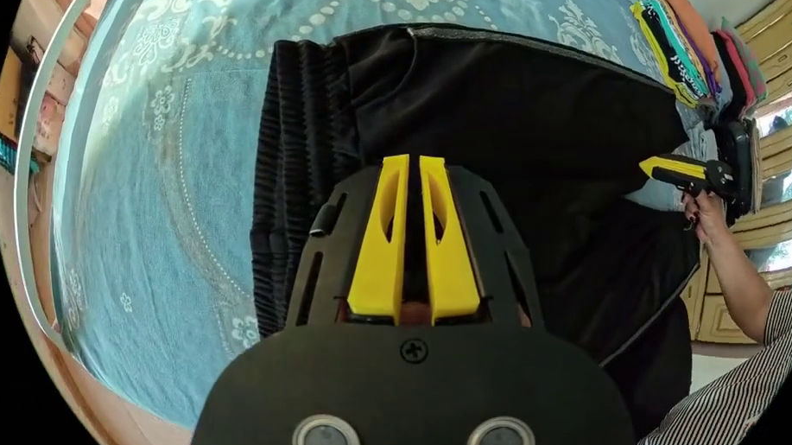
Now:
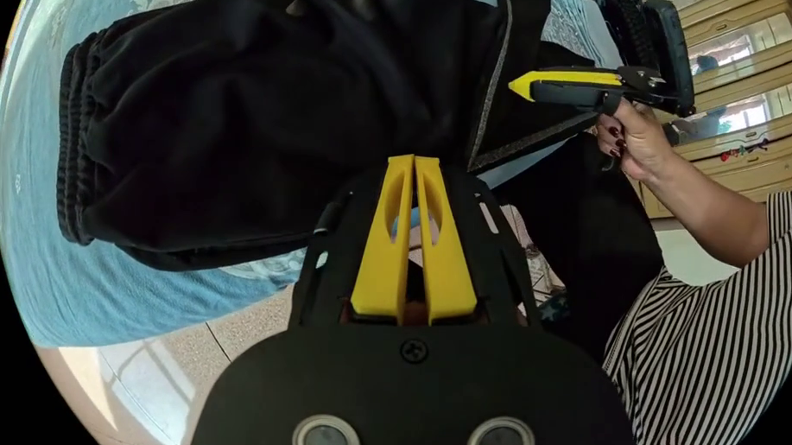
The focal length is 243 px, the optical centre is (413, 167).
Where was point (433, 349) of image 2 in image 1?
on the gripper
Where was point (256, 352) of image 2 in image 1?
on the gripper
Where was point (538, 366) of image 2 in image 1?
on the gripper
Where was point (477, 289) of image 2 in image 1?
on the gripper
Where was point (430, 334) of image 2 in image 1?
on the gripper
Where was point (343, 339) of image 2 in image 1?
on the gripper
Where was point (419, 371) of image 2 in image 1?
on the gripper
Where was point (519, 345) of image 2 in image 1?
on the gripper
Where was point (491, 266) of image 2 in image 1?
on the gripper
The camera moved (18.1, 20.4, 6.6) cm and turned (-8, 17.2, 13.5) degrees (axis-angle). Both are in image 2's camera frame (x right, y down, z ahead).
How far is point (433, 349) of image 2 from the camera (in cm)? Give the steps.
Same point in image 1: it moves with the camera, so can't triangulate
Estimated depth ≈ 4.7 cm
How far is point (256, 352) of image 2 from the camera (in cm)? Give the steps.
Same point in image 1: it moves with the camera, so can't triangulate
Estimated depth ≈ 4.2 cm
